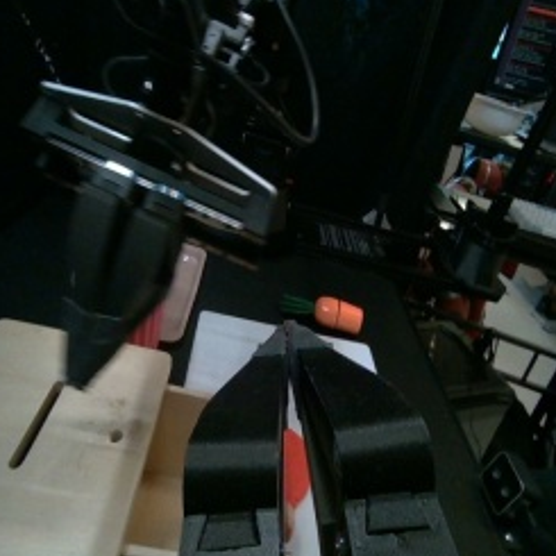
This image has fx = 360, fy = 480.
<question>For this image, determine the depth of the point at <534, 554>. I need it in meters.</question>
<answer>0.362</answer>
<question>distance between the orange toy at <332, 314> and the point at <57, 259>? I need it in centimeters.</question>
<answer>42.5</answer>
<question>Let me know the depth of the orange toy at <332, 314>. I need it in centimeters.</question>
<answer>54.6</answer>
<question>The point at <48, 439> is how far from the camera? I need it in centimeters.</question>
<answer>22.4</answer>
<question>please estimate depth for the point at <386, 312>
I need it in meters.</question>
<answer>0.644</answer>
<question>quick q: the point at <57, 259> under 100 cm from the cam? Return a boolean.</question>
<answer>True</answer>
